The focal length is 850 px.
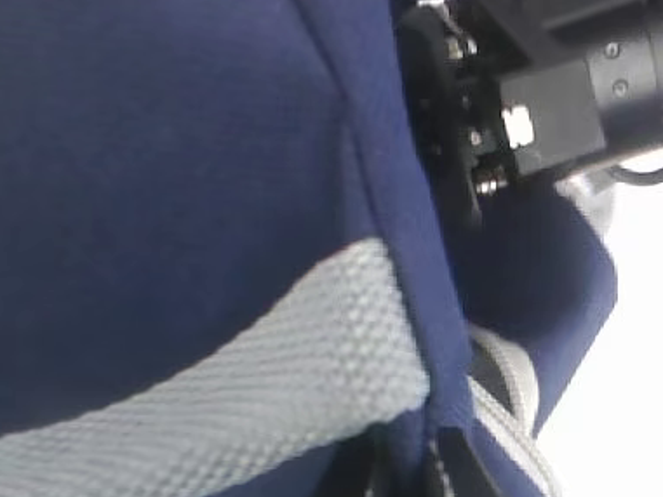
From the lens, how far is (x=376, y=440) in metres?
0.107

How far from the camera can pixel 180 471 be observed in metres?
0.114

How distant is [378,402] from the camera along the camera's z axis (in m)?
0.104

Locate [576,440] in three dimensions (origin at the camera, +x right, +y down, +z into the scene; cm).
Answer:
(13.6, 10.6, 46.5)

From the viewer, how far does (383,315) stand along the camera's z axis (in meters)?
0.105

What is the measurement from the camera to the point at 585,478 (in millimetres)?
459

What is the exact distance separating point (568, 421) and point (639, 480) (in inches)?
2.27

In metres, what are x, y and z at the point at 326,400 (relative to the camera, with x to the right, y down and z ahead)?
(-0.001, 0.019, 0.106)

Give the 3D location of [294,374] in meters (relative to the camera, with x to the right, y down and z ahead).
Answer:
(-0.005, 0.016, 0.108)

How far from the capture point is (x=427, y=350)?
0.105 meters

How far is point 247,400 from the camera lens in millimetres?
112

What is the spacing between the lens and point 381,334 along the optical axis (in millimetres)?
104

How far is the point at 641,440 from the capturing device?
48.8 cm
